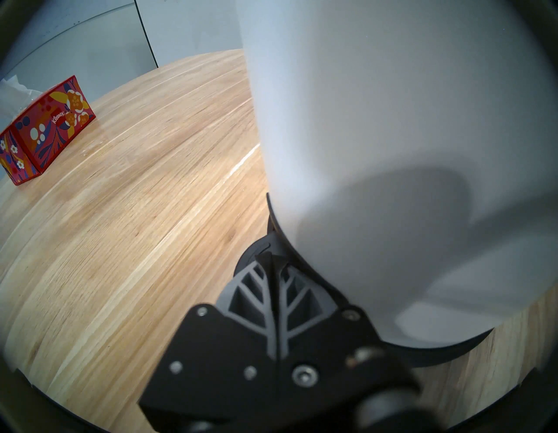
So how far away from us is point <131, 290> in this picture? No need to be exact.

About 14 centimetres

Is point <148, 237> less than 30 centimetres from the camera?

Yes

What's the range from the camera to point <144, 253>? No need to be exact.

About 16 centimetres

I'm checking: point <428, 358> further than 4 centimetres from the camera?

Yes

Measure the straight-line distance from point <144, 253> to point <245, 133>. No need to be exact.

About 18 centimetres

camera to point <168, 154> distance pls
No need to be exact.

About 26 centimetres

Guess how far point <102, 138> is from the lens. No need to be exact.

About 33 centimetres

